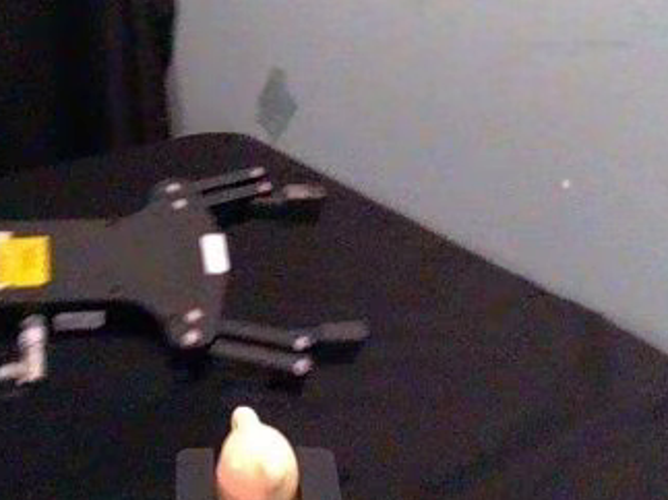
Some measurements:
depth reading for the stirring spoon at (x=253, y=463) (millimetres)	146
how much farther the surface at (x=509, y=36) is than the surface at (x=77, y=257) (millimetres)	226
deeper object, the surface at (x=249, y=447) vs the surface at (x=644, y=75)	surface at (x=644, y=75)
the surface at (x=472, y=222) range from camera (millimetres)	614
